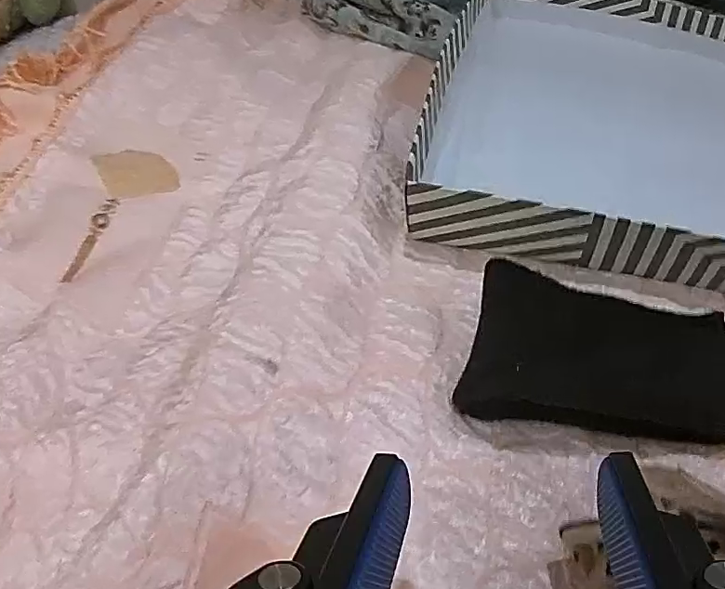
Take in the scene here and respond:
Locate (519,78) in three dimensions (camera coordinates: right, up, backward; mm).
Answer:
(88, 130, -314)

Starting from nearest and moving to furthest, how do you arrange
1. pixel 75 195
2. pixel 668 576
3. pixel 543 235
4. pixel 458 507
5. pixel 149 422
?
pixel 668 576 < pixel 458 507 < pixel 149 422 < pixel 543 235 < pixel 75 195

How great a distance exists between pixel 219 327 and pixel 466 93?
18.9 cm

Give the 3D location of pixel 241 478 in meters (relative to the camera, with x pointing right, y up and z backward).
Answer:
(-0.043, -0.060, -0.181)

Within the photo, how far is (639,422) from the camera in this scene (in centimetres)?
17.5

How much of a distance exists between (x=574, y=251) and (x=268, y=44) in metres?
0.280

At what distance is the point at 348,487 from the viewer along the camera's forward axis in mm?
182

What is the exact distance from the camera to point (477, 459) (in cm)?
18.6

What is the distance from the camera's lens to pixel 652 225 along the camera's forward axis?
201 mm

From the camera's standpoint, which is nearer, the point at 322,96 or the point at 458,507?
the point at 458,507

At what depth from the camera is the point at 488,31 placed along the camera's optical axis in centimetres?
34.1

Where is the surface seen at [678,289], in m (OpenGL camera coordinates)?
(0.137, 0.003, -0.223)

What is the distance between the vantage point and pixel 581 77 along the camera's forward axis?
12.47 inches

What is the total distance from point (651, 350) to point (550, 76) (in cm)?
20.5

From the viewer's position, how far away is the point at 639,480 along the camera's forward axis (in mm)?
96

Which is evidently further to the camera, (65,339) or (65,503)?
(65,339)

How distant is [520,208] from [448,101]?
0.103 m

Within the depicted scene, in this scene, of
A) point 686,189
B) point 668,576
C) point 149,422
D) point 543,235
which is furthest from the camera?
point 686,189

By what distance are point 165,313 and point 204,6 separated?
1.029 ft

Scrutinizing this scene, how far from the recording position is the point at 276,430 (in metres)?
0.189

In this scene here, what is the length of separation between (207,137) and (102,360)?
6.12 inches

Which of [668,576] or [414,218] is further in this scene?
[414,218]

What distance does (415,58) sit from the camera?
0.359 m
